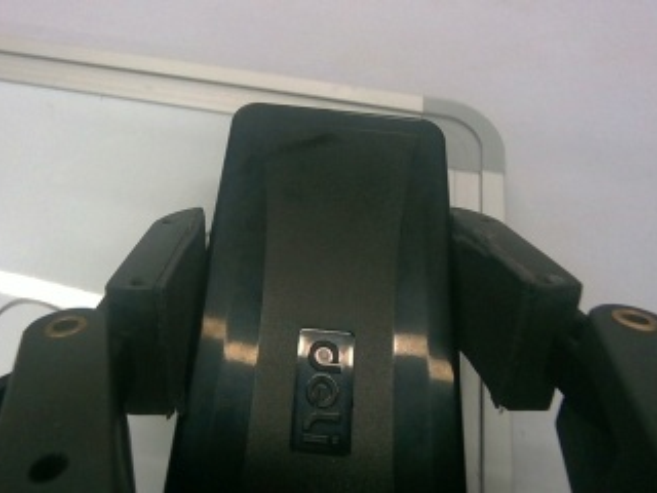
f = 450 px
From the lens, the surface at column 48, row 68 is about 141mm away.
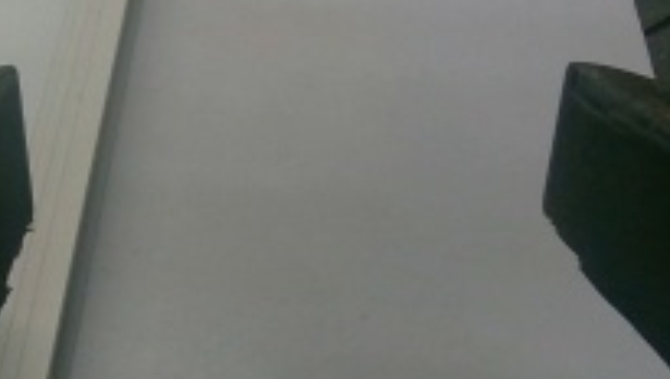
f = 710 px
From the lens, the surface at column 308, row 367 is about 160mm away.
